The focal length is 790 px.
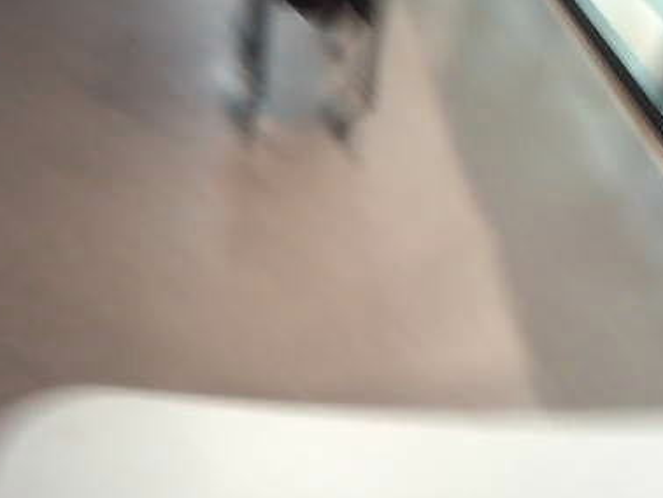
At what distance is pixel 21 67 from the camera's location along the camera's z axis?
2.243 metres

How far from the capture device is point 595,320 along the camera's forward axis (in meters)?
1.730

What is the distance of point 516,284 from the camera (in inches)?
70.44

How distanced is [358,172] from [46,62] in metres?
0.939

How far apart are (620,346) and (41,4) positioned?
6.589 feet

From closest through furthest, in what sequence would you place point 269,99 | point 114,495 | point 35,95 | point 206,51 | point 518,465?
point 114,495 → point 518,465 → point 35,95 → point 269,99 → point 206,51

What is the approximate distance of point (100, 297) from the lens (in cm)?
157.8

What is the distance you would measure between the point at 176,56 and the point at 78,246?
0.937 m

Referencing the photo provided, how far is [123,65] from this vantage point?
234.1 cm

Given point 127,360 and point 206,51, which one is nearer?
point 127,360

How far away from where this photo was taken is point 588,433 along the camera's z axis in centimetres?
46.2

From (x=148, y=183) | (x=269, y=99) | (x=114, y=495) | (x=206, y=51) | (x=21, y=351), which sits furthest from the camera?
(x=206, y=51)

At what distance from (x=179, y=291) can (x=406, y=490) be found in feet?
4.123

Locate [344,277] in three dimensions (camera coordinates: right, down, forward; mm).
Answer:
(29, 63, 1723)

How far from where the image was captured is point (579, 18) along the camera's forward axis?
3201mm

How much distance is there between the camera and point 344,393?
146.2 centimetres

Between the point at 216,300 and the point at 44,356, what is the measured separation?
336 mm

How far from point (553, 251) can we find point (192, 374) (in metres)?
0.943

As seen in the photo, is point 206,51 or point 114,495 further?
point 206,51

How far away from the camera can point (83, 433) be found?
1.354 ft

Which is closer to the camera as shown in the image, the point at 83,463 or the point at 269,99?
the point at 83,463

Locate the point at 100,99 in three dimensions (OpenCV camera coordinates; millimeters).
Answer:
(-612, -399, 2177)

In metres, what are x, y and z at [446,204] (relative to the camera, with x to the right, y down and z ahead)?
(0.292, -0.114, 2.010)
